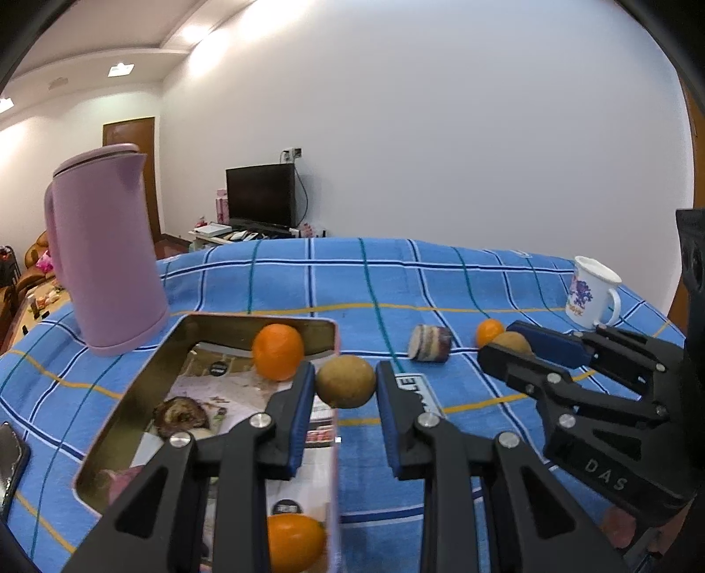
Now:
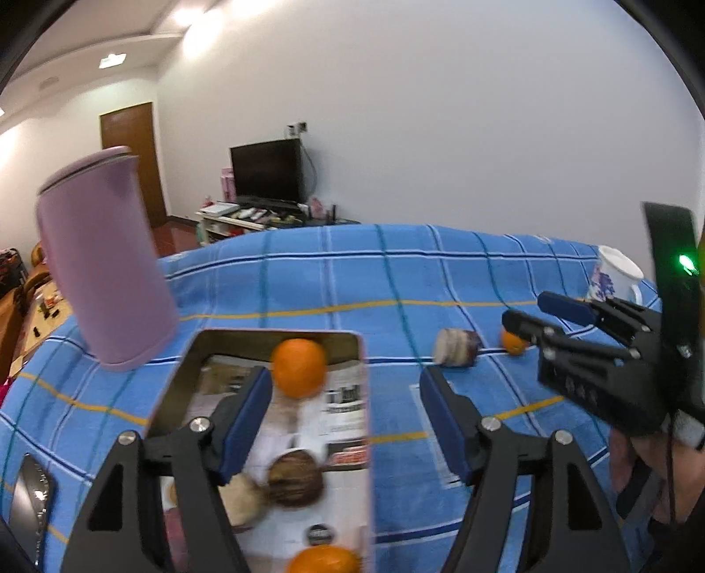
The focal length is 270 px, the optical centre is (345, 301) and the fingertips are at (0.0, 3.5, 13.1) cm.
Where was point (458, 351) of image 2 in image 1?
[431, 345]
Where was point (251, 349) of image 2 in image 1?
[235, 338]
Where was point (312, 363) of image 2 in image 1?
[289, 348]
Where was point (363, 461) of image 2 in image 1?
[330, 439]
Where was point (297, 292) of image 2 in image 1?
[281, 294]
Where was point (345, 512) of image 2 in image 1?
[310, 488]
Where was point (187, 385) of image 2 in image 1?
[170, 366]
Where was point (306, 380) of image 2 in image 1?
[282, 363]
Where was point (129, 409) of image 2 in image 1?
[111, 387]
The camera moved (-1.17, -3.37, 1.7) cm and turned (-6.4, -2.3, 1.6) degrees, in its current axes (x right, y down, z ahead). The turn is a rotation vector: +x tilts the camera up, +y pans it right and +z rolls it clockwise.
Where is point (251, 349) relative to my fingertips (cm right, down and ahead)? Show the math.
Same point in image 1: (235, 338)
Lens distortion: small
Corrected for the turn = (235, 338) rotated by (6.4, 2.3, -1.6) degrees = (249, 310)
Parallax in y = 310 − 349 = -39 px
Pixels from centre = 310 − 301 = 9 px
Depth = (focal length × move down − pixels from centre × move ahead) / parallax = (270 × (-3.37) − 9 × 1.7) / (-39) = (-909.9 − 15.3) / (-39) = -925.2 / (-39) = 23.7 cm
Right of the camera ≈ -8.7 cm
Down from the camera ≈ 4.4 cm
From the fingertips = (right, down, depth) − fingertips = (-8.7, 4.4, 23.7) − (0.0, 3.5, 13.1) = (-8.7, 0.9, 10.6) cm
Between the fingers? no
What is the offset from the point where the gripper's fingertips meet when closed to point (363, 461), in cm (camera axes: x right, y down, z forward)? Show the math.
Same point in image 1: (330, 439)
Lens distortion: too large to triangulate
Estimated depth ≈ 16.0 cm
Right of the camera ≈ 1.2 cm
Down from the camera ≈ 10.8 cm
From the fingertips = (right, down, depth) − fingertips = (1.2, 10.8, 16.0) − (0.0, 3.5, 13.1) = (1.2, 7.3, 2.9) cm
Between the fingers? no
